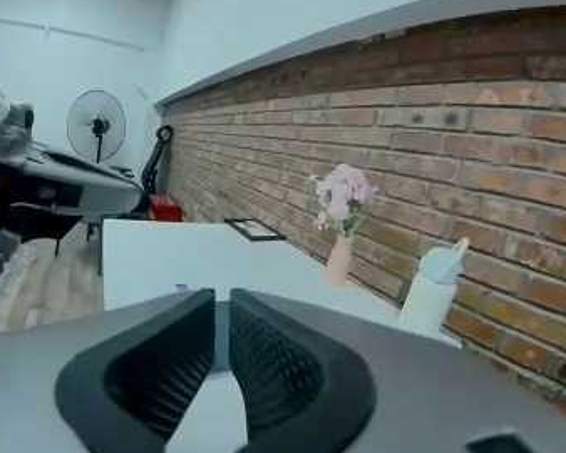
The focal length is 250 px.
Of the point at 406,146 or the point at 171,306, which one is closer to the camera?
the point at 171,306

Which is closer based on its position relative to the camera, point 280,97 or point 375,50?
point 375,50

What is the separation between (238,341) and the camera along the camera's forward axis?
0.350ft

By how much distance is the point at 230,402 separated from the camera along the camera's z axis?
28.9cm

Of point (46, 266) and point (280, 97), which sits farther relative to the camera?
point (46, 266)

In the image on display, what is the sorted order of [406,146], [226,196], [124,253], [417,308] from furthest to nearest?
[226,196]
[406,146]
[124,253]
[417,308]

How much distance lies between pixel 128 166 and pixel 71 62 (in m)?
1.498

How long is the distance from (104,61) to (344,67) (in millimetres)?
3064

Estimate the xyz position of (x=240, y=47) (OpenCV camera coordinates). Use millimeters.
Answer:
(-162, -793, 940)

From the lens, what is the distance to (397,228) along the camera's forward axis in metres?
0.636

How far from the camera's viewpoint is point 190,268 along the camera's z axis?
58.0 centimetres

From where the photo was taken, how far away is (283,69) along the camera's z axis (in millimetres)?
939

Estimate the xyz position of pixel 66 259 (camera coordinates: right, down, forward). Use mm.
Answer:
(-1612, 337, 1523)

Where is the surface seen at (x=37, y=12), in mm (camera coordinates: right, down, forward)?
(-2790, -2423, 1389)

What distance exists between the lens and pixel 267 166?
1040 mm

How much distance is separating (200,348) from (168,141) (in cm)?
259.2

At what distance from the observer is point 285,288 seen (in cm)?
61.3

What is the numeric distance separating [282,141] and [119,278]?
2.478 feet

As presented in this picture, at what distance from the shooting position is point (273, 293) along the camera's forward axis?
577mm

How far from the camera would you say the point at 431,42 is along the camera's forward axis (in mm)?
507

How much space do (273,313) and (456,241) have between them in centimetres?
57.8

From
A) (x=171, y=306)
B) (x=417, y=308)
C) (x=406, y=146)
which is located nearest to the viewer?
(x=171, y=306)

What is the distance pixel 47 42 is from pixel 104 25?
0.748 m
